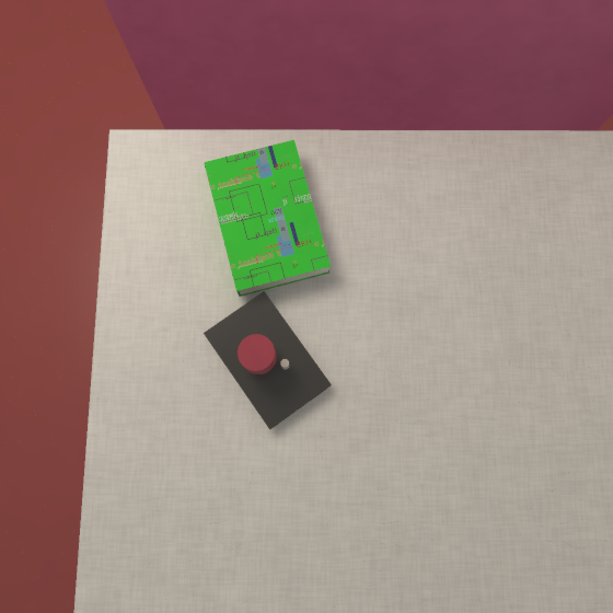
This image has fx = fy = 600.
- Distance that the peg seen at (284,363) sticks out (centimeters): 2.7
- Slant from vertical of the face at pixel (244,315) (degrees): 90
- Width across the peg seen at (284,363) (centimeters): 1.0
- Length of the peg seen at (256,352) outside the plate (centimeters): 5.0
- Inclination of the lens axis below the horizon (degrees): 79
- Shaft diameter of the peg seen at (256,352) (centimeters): 4.5
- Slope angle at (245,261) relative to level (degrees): 0
